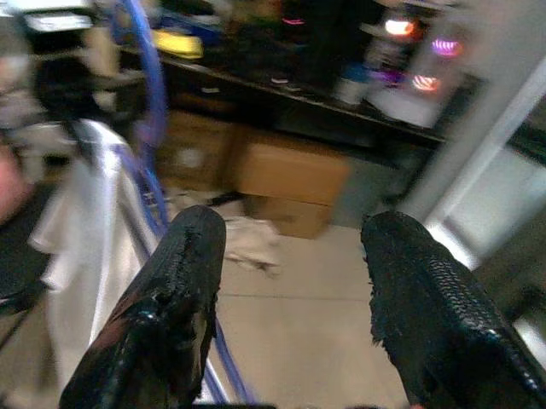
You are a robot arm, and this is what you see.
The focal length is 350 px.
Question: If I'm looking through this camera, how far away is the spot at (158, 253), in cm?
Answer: The estimated depth of the spot at (158, 253) from the camera is 7.2 cm.

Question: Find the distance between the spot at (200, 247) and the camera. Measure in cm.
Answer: Relative to the camera, the spot at (200, 247) sits at a depth of 7.5 cm.

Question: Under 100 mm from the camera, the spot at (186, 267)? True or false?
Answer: True

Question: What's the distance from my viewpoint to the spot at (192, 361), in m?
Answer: From where the picture was taken, the spot at (192, 361) is about 0.064 m away.

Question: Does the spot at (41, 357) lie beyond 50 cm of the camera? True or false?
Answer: True

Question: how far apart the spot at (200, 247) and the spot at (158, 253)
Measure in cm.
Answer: Taking depth into account, the spot at (200, 247) and the spot at (158, 253) are 0.9 cm apart.

